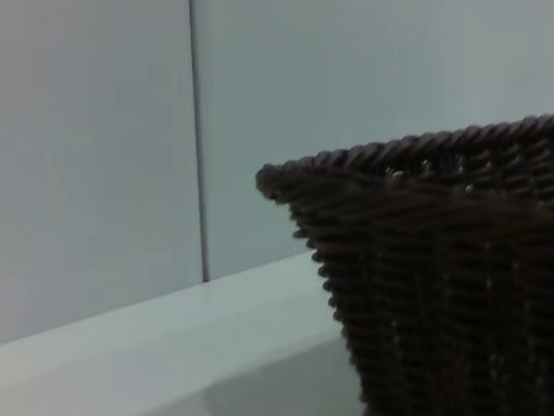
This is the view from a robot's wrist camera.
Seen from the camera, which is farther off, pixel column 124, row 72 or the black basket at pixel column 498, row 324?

That would be pixel column 124, row 72.

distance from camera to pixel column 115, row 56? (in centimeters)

It's 42.7 cm away.

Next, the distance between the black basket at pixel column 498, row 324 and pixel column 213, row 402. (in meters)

Straight line: 0.146 m.

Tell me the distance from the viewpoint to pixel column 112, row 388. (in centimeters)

It's 37.1 cm away.

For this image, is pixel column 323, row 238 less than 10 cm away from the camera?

No.

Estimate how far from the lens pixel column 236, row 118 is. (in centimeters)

Somewhere near 48.7 cm.

